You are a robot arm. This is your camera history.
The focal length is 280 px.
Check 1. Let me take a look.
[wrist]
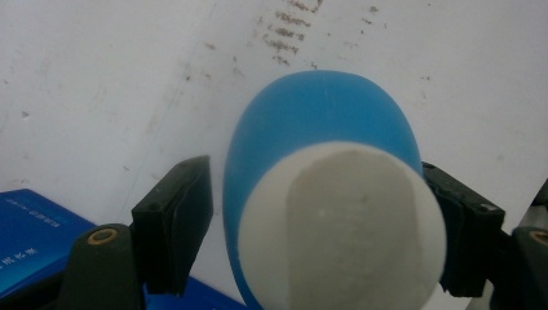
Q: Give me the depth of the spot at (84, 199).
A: The spot at (84, 199) sits about 24.4 centimeters away.
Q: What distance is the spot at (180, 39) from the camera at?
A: Somewhere near 22.9 centimeters.
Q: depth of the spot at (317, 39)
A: Estimated at 22.2 centimeters.
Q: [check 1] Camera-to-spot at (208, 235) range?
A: Roughly 23.9 centimeters from the viewpoint.
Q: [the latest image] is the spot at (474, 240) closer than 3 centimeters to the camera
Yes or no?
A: no
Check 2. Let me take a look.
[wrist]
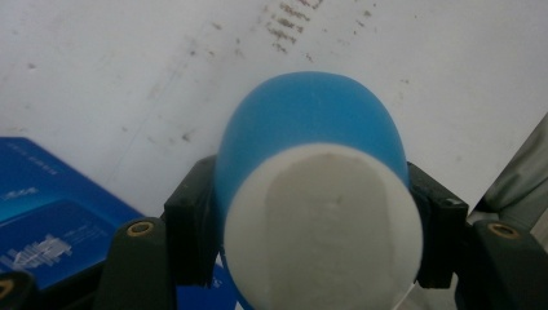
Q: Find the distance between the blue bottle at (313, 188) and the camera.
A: The blue bottle at (313, 188) sits about 6.1 centimeters away.
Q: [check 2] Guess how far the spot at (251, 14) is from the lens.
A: Approximately 24.6 centimeters.
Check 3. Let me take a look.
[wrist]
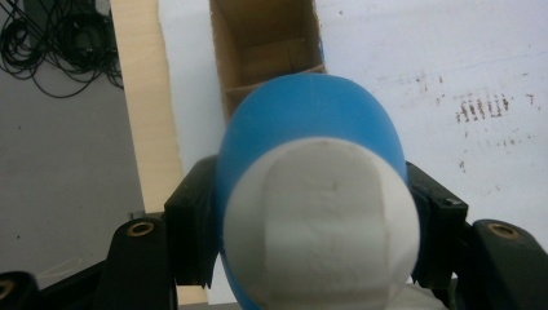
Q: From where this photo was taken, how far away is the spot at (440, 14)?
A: Approximately 39.7 centimeters.
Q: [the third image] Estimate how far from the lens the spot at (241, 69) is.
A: 41.0 centimeters.
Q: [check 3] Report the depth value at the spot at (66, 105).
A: Close to 120.9 centimeters.
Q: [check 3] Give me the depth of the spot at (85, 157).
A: 120.4 centimeters from the camera.
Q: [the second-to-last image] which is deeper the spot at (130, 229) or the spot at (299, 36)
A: The spot at (299, 36) is farther.
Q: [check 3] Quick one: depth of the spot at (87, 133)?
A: Looks like 120.0 centimeters.
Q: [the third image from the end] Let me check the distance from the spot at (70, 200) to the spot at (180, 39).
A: Close to 17.1 centimeters.
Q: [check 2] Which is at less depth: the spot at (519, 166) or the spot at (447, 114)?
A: The spot at (447, 114) is nearer the lens.
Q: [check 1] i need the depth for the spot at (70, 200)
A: The spot at (70, 200) sits about 24.5 centimeters away.
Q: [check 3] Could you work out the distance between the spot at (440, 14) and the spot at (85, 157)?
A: About 134.1 centimeters, straight-line.
